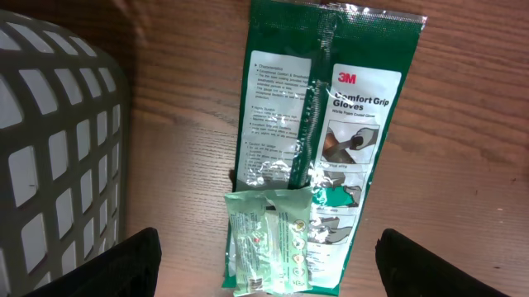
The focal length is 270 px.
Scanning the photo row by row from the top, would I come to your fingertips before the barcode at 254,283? Yes.
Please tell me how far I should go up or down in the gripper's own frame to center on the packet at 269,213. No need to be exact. You'd move 9 cm down.
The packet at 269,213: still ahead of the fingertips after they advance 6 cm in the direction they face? yes
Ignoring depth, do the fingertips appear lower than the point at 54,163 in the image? Yes.
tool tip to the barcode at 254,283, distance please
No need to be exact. About 21 cm from the barcode at 254,283.
